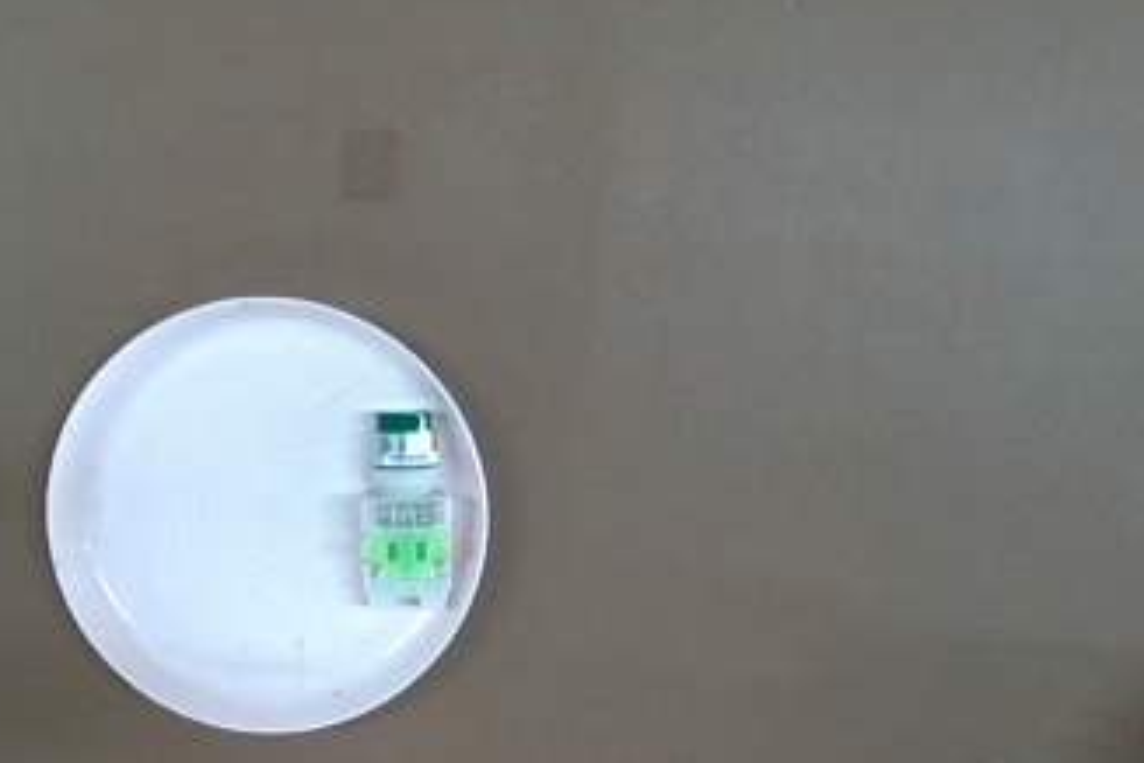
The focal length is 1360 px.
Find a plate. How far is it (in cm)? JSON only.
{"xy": [215, 453], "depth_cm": 57.7}
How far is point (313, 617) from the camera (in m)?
0.588
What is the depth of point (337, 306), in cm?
56.7
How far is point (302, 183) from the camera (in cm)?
55.9
